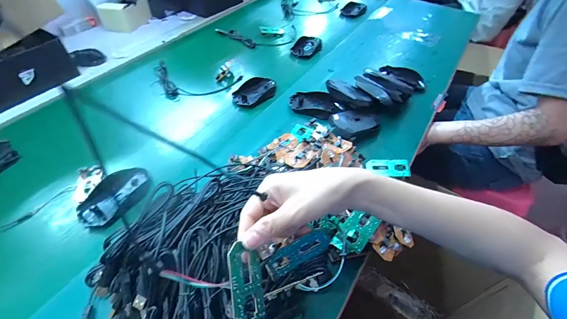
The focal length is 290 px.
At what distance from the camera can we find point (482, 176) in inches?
29.52

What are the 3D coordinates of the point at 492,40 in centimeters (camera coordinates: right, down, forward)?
(95.1, -54.0, 129.9)

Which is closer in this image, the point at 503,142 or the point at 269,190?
the point at 269,190

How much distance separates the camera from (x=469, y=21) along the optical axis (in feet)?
3.011

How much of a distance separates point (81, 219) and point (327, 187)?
0.382 metres

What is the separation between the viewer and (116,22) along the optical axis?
2.689 feet

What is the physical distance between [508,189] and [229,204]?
772 millimetres

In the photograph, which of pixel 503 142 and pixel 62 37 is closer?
pixel 503 142

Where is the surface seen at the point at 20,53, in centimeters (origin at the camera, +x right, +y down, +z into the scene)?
(-52.5, -21.2, 57.2)

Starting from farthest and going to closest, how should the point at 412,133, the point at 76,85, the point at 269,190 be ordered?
1. the point at 76,85
2. the point at 412,133
3. the point at 269,190

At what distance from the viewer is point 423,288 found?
106.5cm

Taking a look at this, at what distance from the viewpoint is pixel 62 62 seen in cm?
62.7

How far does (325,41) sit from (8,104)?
0.748 meters

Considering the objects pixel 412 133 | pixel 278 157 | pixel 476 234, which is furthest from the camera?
pixel 412 133

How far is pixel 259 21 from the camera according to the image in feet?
2.891

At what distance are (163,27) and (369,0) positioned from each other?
73.6 cm

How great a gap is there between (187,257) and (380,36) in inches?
31.70

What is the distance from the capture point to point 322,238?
0.301 metres

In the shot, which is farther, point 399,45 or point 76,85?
point 399,45

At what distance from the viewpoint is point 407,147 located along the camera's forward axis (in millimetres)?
541

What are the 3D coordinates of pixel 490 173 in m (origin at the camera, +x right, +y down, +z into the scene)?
(0.533, 0.036, 0.737)

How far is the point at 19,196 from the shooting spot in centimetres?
53.6

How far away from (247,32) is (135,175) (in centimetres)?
53.7
